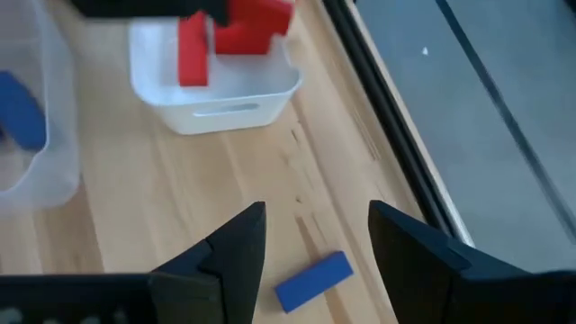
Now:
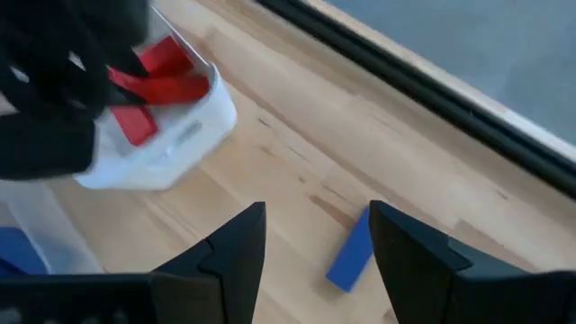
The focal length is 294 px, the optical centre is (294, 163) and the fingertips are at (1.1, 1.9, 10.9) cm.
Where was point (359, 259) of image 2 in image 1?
[312, 289]
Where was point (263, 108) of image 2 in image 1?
[300, 124]
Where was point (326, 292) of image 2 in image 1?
[267, 307]
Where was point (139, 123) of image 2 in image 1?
[194, 68]
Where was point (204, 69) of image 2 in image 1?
[284, 67]
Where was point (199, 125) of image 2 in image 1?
[255, 106]
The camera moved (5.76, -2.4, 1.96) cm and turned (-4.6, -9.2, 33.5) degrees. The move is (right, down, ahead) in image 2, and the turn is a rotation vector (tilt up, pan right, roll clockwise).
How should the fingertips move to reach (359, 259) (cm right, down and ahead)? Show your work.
Match in image 1: (312, 289)
Lens distortion: small
With the camera's turn undone = (312, 289) rotated by (4.6, 9.2, -33.5) degrees = (418, 223)
Disparity in x = 418 - 359 = 59 px
Pixels from centre = 418 - 294 = 124 px
Depth = (focal length · move right - pixels from centre · move ahead) / disparity = (294 · 5.76 - 124 · 1.96) / 59 = (1693.44 - 243.04) / 59 = 1450.4 / 59 = 24.6 cm
Right of the camera ≈ 5.5 cm
Down from the camera ≈ 8.2 cm
Offset = (right, down, depth) - fingertips = (5.5, 8.2, 24.6) - (1.1, 1.9, 10.9) = (4.4, 6.3, 13.7) cm
Between the fingers? no
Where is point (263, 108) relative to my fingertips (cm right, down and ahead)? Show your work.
Match in image 1: (300, 124)
Lens distortion: small
With the camera's turn undone = (300, 124) rotated by (4.6, 9.2, -33.5) degrees = (315, 90)
Disparity in x = 315 - 263 = 52 px
Pixels from centre = 315 - 294 = 21 px
Depth = (focal length · move right - pixels from centre · move ahead) / disparity = (294 · 5.76 - 21 · 1.96) / 52 = (1693.44 - 41.16) / 52 = 1652.28 / 52 = 31.8 cm
Right of the camera = (x - centre x) · depth / focal length = (263 - 294) · 31.8 / 294 = -3.4 cm
Down from the camera = (y - centre y) · depth / focal length = (108 - 163) · 31.8 / 294 = -5.9 cm
Offset = (right, down, depth) - fingertips = (-3.4, -5.9, 31.8) - (1.1, 1.9, 10.9) = (-4.5, -7.8, 20.9) cm
Between the fingers? no
